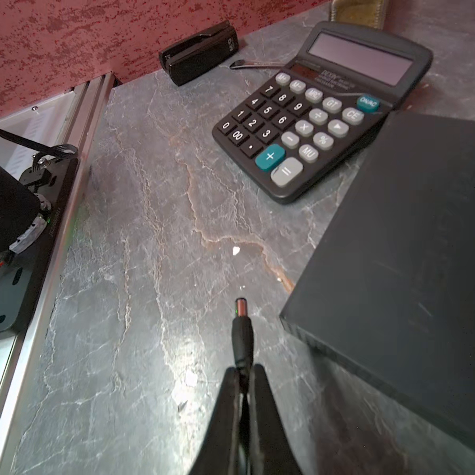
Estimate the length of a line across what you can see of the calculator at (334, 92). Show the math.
Real span: about 15.0 cm
Opposite edges: (249, 176), (392, 35)
Span in the image = sqrt((392 - 249)^2 + (176 - 35)^2) = 201 px
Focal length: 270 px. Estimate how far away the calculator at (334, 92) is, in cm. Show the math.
Depth = focal length * real span / span in the image = 270 * 15.0 / 201 = 20.1 cm
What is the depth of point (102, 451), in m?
0.146
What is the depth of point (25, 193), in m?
0.240
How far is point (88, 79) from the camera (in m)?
0.458
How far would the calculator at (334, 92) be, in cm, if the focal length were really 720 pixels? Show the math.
Depth = focal length * real span / span in the image = 720 * 15.0 / 201 = 53.7 cm
